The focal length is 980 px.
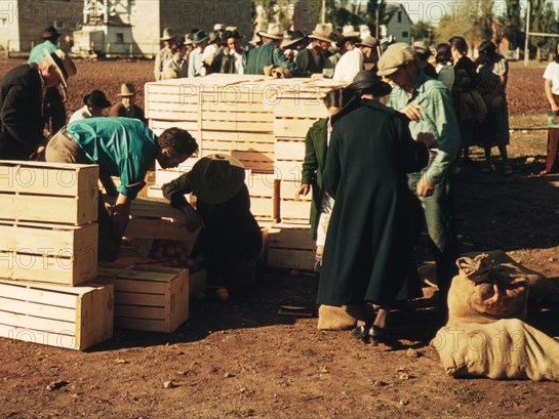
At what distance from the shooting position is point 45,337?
7.21 metres

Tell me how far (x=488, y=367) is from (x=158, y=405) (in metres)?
2.17

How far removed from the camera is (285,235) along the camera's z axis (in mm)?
9484

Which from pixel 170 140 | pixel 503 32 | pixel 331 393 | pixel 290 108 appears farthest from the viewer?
pixel 503 32

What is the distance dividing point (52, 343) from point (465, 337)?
297 centimetres

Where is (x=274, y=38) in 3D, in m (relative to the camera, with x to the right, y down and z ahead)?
(-0.08, -2.83, 16.23)

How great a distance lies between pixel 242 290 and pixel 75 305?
2.01 metres

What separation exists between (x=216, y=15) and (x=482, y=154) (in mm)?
54441

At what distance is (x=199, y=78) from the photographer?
11547 mm

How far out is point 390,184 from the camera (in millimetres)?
6839

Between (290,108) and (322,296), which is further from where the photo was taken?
(290,108)

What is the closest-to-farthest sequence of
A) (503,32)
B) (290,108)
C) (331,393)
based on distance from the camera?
(331,393) < (290,108) < (503,32)

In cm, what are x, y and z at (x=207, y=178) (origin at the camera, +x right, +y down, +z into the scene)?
(-64, -27, 871)

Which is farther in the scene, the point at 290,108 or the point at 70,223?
the point at 290,108

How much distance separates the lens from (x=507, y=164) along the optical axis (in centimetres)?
1534

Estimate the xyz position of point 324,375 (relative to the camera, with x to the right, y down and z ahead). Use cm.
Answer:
(30, 112, 663)

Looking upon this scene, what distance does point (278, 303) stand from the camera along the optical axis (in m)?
8.47

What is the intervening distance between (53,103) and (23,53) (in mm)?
52678

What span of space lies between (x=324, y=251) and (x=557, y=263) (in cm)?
367

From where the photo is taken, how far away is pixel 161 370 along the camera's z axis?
6.73m

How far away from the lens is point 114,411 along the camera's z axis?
5969mm

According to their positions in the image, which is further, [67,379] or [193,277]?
[193,277]

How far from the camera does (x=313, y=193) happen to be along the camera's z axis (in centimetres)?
822
